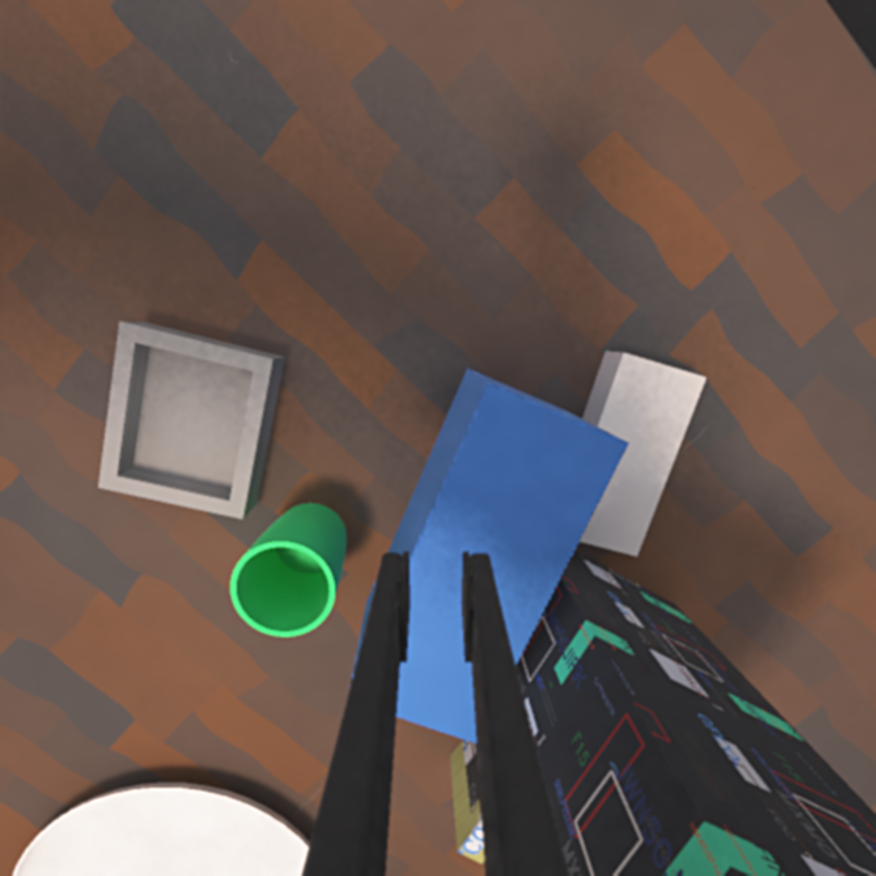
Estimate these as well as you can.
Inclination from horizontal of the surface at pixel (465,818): 90°
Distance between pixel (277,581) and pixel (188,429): 3.5 inches
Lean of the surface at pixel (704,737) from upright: 0°
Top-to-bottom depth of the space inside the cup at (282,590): 2.0 inches
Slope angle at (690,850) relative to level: 90°
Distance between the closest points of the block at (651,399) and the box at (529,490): 0.3 inches
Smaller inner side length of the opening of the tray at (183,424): 2.2 inches
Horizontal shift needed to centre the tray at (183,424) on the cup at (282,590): 3.4 inches
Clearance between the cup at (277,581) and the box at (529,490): 0.8 inches
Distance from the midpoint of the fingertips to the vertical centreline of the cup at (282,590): 3.1 inches
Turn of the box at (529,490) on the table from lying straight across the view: 67°
